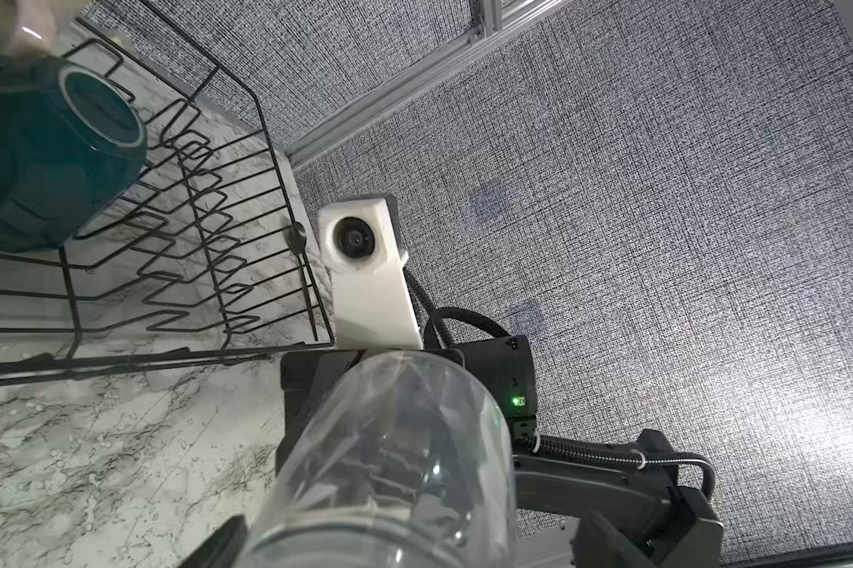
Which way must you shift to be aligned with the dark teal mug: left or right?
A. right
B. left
B.
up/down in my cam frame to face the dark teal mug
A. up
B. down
A.
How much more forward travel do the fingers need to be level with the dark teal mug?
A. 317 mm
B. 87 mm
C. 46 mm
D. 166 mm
D.
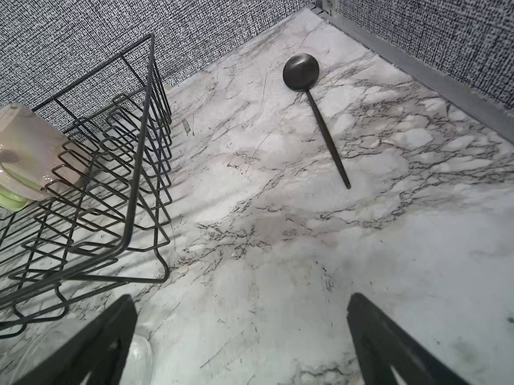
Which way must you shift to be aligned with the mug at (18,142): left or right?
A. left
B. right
A.
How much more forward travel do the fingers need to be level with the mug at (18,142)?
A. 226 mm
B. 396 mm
A.
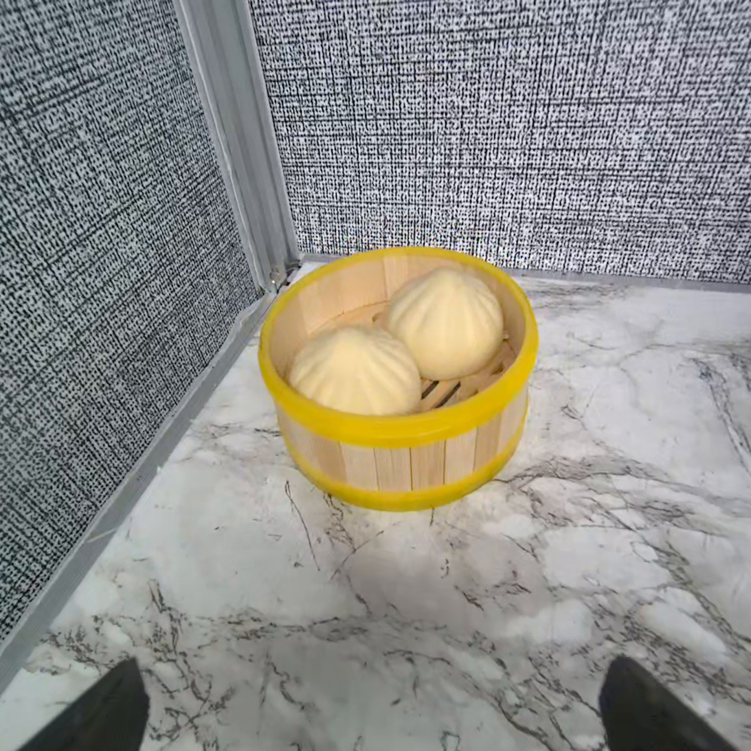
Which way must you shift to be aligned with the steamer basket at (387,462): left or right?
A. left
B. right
B.
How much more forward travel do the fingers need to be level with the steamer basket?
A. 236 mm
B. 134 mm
B.
